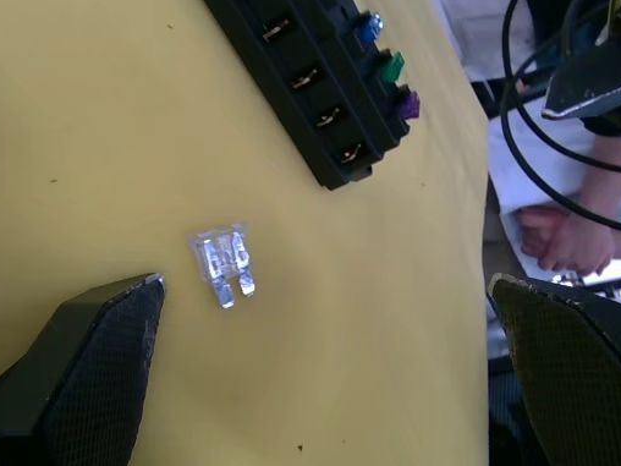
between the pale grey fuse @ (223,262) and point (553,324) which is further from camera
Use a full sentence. Looking at the pale grey fuse @ (223,262) and point (553,324), the one further back is the pale grey fuse @ (223,262).
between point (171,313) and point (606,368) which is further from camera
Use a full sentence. Looking at point (171,313) and point (606,368), the one further back is point (171,313).
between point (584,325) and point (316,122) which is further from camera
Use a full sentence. Looking at point (584,325) and point (316,122), the one further back is point (316,122).
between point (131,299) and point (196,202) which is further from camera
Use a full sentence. Looking at point (131,299) and point (196,202), the one further back is point (196,202).
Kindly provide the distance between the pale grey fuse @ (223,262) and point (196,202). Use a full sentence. The actual distance between the pale grey fuse @ (223,262) and point (196,202) is close to 1.7 cm.
